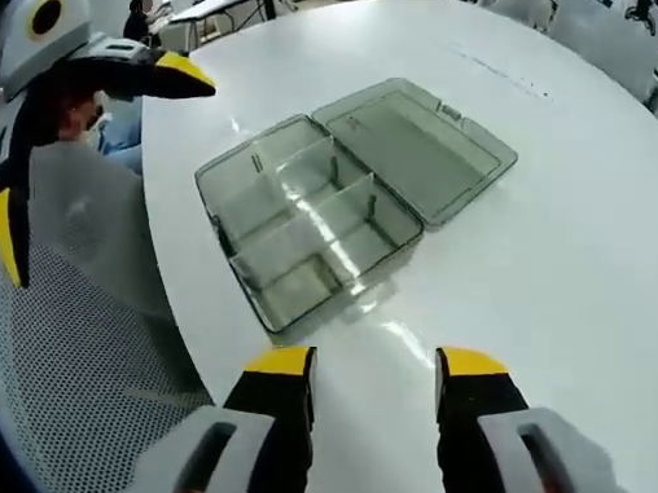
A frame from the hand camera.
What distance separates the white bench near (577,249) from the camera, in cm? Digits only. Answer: 18
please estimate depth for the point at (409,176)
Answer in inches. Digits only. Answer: 8
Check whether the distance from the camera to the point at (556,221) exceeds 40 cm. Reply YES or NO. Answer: NO
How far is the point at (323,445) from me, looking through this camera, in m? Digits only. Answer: 0.15
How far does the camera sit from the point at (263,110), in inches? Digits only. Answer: 13
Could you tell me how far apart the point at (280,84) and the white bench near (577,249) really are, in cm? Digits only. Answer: 44
